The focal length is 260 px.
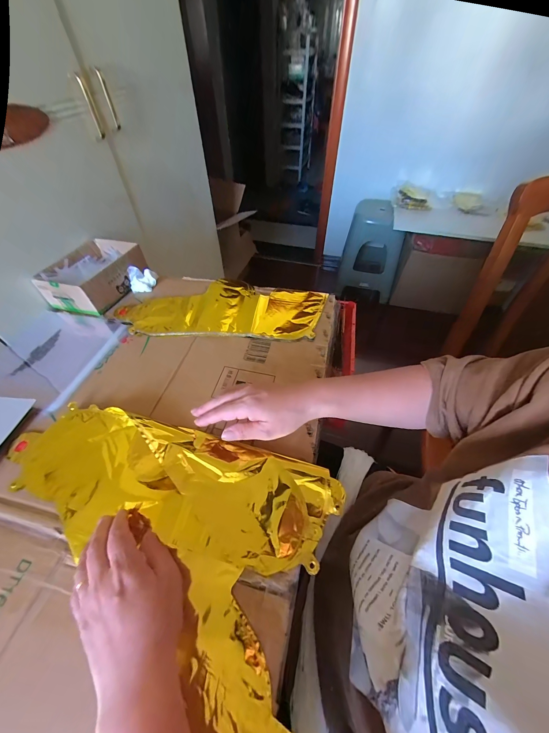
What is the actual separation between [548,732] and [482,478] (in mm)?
134

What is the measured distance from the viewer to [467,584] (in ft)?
0.629

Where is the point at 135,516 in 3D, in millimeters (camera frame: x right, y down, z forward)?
(-163, 176, 308)

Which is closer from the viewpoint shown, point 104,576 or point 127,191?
point 104,576

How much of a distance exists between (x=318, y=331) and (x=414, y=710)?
1.475 feet

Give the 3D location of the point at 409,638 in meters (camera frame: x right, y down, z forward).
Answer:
(0.099, 0.200, 0.193)

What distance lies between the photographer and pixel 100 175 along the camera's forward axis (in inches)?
26.13

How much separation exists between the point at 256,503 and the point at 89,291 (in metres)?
0.500

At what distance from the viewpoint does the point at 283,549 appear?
0.290 meters

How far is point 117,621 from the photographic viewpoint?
0.680ft

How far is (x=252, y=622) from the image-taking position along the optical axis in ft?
0.846

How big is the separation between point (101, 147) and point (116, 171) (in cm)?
5.2

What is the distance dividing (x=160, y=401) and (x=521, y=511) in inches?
16.79

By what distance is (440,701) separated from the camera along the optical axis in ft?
0.516

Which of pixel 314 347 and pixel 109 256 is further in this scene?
pixel 109 256

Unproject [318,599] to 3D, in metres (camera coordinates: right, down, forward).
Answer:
(0.063, 0.328, 0.371)

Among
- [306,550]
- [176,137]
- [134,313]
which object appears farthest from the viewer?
[176,137]

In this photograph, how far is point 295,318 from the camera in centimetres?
52.6

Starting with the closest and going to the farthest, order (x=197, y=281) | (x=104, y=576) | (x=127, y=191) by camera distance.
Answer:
(x=104, y=576), (x=197, y=281), (x=127, y=191)

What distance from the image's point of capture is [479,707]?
14.1cm

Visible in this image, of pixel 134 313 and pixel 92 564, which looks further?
pixel 134 313

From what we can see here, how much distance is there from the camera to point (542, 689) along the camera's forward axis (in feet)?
0.443

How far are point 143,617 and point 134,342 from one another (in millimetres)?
408
